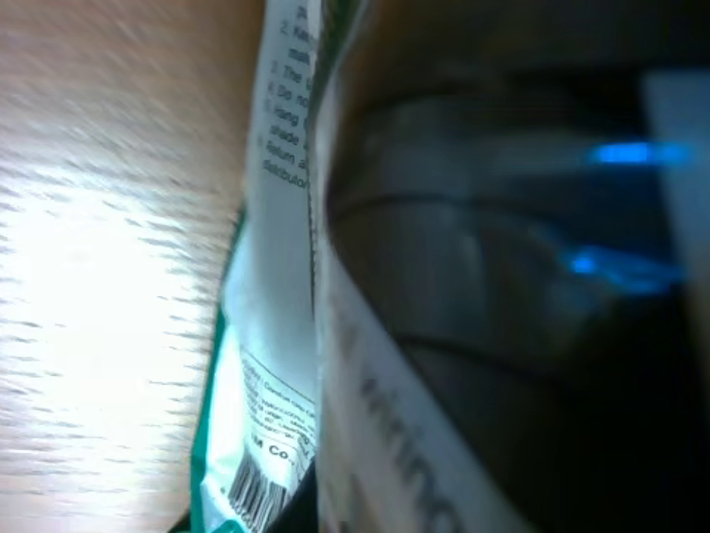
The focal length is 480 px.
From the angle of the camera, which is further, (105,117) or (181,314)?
(181,314)

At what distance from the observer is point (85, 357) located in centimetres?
12.6

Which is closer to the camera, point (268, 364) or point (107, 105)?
point (107, 105)

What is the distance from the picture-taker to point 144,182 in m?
0.11

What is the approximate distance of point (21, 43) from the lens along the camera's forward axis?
0.308 ft

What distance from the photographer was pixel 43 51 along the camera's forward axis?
95mm

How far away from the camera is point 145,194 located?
0.11 metres

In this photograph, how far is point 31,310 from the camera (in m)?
0.12

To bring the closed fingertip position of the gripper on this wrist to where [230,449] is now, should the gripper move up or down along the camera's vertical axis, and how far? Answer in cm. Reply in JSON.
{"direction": "down", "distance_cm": 2.0}

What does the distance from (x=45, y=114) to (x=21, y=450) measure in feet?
0.30

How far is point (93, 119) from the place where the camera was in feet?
0.33

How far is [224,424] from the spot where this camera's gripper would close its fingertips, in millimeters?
65

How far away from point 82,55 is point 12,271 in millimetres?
52

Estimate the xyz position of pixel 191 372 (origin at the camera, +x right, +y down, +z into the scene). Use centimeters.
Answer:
(-4.5, 2.9, 13.4)

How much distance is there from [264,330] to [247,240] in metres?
0.03

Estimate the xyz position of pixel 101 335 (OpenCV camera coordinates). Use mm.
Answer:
(-64, 17, 124)

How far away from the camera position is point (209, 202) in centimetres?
11.4

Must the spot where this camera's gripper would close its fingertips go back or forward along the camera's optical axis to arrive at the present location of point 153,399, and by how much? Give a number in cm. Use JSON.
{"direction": "forward", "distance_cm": 4.1}

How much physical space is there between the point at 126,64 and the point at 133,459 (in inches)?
4.30

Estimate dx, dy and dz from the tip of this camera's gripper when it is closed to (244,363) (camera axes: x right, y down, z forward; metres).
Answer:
(-0.035, -0.008, 0.037)

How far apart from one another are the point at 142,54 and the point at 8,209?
4.5 cm

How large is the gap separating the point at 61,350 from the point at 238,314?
0.04 meters

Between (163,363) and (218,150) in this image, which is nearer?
(218,150)

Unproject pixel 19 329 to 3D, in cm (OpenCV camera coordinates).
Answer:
(-8.1, 1.5, 12.0)

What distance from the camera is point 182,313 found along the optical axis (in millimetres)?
126
